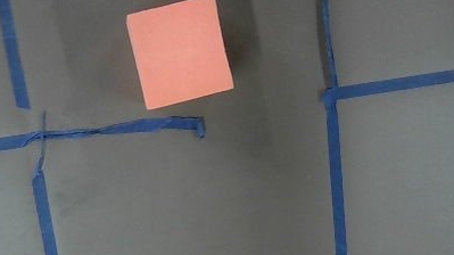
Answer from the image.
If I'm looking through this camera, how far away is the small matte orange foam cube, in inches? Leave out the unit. 13.6
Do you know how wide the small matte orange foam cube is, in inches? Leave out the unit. 2.3
